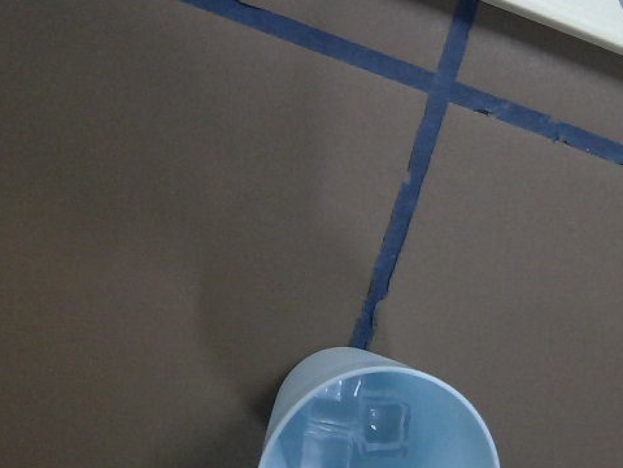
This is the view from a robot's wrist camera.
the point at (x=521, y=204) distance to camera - 273 mm
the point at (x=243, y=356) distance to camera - 262 mm
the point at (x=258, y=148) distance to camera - 261 mm
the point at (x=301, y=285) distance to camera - 264 mm
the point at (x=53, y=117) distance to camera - 253 mm
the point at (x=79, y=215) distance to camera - 255 mm
